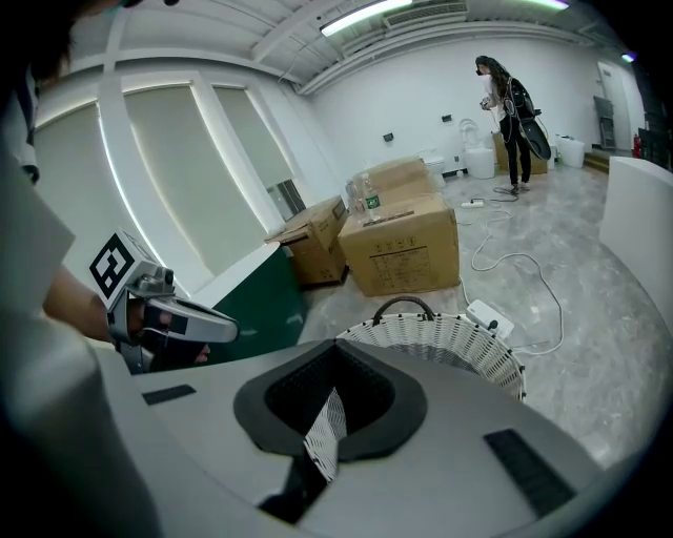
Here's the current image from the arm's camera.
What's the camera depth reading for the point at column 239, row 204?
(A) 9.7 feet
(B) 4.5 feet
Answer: B
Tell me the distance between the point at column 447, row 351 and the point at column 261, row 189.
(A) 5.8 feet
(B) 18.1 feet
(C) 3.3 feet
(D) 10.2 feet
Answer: A
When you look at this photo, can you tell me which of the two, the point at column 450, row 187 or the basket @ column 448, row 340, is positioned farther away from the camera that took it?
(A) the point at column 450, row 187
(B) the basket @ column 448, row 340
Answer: A
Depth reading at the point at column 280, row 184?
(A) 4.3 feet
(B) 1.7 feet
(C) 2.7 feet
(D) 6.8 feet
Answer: D
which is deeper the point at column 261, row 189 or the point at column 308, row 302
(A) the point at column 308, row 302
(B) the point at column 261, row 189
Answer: B
